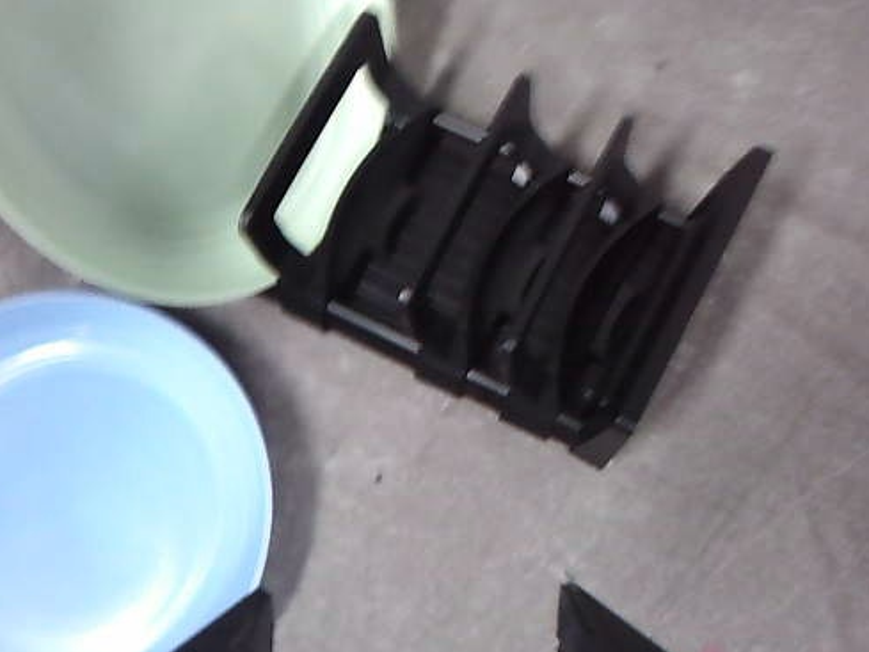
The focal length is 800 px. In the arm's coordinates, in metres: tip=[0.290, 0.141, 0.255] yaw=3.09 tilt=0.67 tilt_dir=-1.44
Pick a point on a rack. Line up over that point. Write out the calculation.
Rack: at (537, 301)
Going straight down, the gripper lands at: (479, 643)
Error right in the image ≈ 0.025 m
Error up in the image ≈ 0.118 m
Image right, in the arm's axes = (cos(yaw), sin(yaw)) = (cos(3.09), sin(3.09)) = (-0.999, 0.052)
Image up, in the arm's axes = (-sin(yaw), cos(yaw)) = (-0.052, -0.999)
Move = error right × image right + error up × image up = 0.025 × (-0.999, 0.052) + 0.118 × (-0.052, -0.999) = (-0.031, -0.117) m
Goal = tip + move = (0.290, 0.141) + (-0.031, -0.117) = (0.259, 0.024) m
Length of the move = √((-0.031)² + (-0.117)²) = 0.121 m
Lined up already (within 0.02 m)? 0.121 ≥ 0.02, so no
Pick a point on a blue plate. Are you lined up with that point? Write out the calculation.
Blue plate: at (41, 514)
Going straight down, the gripper lands at: (479, 643)
Error right in the image ≈ -0.195 m
Error up in the image ≈ 0.053 m
Image right, in the arm's axes = (cos(yaw), sin(yaw)) = (cos(3.09), sin(3.09)) = (-0.999, 0.052)
Image up, in the arm's axes = (-sin(yaw), cos(yaw)) = (-0.052, -0.999)
Move = error right × image right + error up × image up = -0.195 × (-0.999, 0.052) + 0.053 × (-0.052, -0.999) = (0.192, -0.063) m
Goal = tip + move = (0.290, 0.141) + (0.192, -0.063) = (0.482, 0.078) m
Length of the move = √(0.192² + (-0.063)²) = 0.202 m
Lined up (within 0.02 m)? 0.202 ≥ 0.02, so no
